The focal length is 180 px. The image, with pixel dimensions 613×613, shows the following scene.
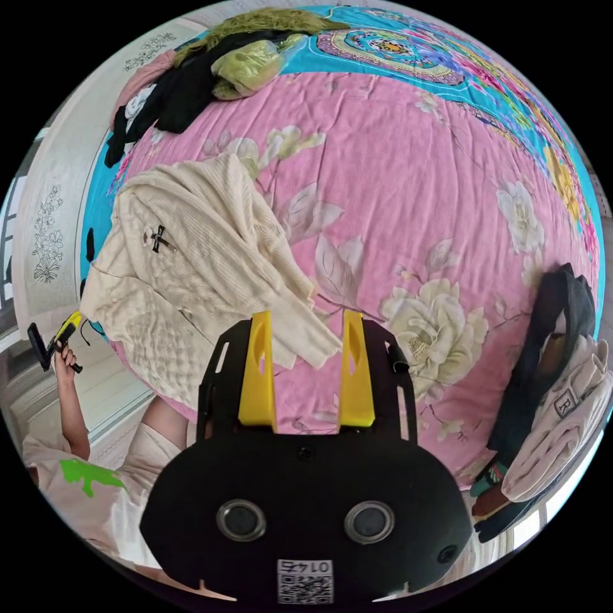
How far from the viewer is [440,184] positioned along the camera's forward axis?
0.13 metres

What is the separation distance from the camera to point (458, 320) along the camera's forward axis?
0.17 meters

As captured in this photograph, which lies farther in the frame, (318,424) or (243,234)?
(318,424)

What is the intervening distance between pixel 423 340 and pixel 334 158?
0.23m

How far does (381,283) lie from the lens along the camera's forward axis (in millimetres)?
187

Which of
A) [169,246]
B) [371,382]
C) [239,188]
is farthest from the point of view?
[169,246]

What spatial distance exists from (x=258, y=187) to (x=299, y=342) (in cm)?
19.9

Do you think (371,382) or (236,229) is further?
(236,229)

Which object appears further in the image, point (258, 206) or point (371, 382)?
point (258, 206)

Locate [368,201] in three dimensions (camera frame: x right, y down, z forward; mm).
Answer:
(68, -117, 162)

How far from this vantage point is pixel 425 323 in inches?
7.19

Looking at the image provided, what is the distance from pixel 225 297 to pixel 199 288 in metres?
0.04

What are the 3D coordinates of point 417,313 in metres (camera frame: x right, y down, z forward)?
(0.130, 0.001, 0.184)

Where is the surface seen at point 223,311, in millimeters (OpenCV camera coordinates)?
(-108, 0, 224)

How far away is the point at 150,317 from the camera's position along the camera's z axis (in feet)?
0.86

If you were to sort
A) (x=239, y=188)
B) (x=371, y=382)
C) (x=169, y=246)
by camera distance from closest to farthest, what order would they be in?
(x=371, y=382) < (x=239, y=188) < (x=169, y=246)

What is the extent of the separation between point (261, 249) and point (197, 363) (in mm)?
210

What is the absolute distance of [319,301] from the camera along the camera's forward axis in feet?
0.69

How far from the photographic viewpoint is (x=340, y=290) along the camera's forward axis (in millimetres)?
203

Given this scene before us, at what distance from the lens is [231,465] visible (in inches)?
1.54

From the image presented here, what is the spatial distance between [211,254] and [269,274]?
9.0 cm

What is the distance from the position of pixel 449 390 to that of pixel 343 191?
288mm

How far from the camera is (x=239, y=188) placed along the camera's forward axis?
0.17 metres
